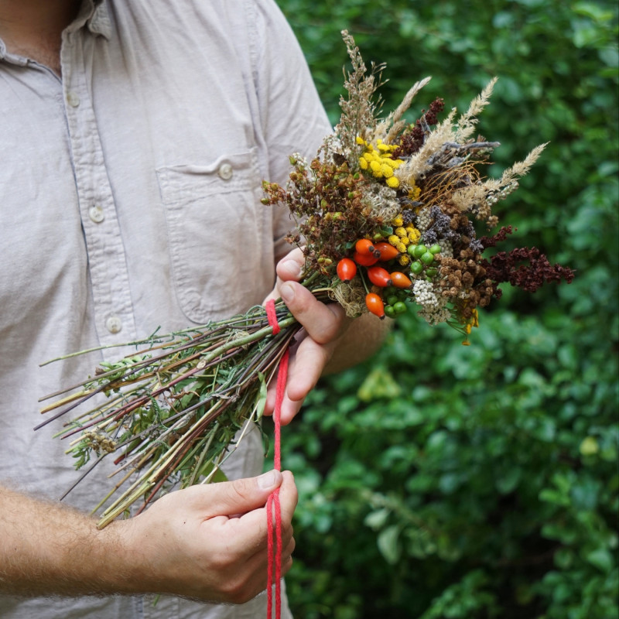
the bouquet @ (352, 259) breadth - 7.4 in
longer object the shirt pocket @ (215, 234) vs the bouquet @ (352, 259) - The bouquet
